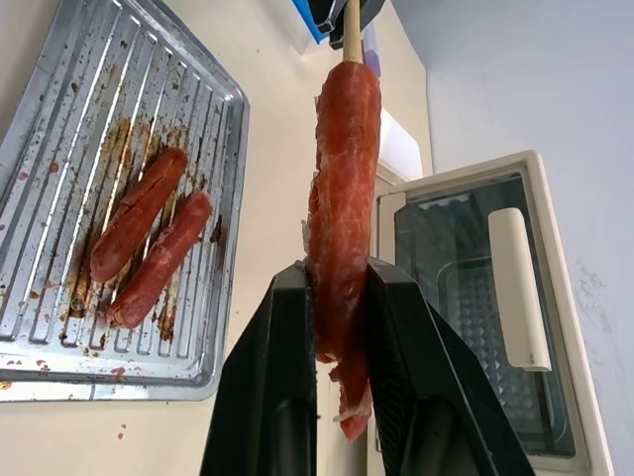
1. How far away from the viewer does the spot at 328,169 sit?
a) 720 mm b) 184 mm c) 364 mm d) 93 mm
d
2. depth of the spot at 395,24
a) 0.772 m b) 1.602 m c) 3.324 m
a
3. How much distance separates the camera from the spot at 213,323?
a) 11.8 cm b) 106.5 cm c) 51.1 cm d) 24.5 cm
d
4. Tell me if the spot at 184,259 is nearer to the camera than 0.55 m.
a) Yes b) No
a
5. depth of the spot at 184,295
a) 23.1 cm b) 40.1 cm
a
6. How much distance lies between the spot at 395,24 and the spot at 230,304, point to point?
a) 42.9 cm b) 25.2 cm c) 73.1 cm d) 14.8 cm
c
